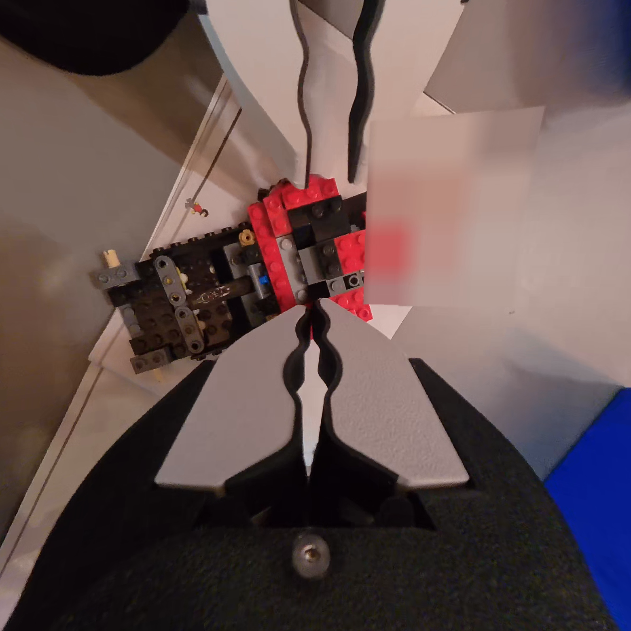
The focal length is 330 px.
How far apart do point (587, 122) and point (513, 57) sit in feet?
0.16

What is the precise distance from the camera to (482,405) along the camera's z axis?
187 millimetres

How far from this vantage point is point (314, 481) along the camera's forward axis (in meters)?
0.18

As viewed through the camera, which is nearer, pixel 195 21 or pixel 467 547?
pixel 467 547

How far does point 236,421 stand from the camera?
0.246 ft

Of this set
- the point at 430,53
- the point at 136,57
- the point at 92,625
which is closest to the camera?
the point at 92,625

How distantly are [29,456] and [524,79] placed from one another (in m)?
0.32

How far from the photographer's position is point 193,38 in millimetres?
148

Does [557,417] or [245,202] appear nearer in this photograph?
[245,202]

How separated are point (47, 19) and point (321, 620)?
0.671 ft

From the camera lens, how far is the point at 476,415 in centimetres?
7.6

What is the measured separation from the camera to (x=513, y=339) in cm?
18.2

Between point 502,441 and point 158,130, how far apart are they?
0.586 ft

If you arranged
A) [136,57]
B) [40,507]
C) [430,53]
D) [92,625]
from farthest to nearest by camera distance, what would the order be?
[40,507] → [136,57] → [430,53] → [92,625]

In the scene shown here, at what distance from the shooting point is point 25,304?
0.16 m

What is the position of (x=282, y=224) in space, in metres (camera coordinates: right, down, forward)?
(-0.014, -0.038, 0.141)

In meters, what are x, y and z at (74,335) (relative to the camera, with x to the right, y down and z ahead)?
(-0.121, 0.011, 0.164)

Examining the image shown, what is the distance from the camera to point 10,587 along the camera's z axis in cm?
18.2

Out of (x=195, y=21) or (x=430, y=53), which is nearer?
(x=430, y=53)

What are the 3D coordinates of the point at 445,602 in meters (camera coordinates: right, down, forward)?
(0.018, 0.040, 0.043)

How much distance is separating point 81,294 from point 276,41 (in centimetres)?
14.1

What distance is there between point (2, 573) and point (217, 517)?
233 millimetres

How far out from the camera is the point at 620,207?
174mm
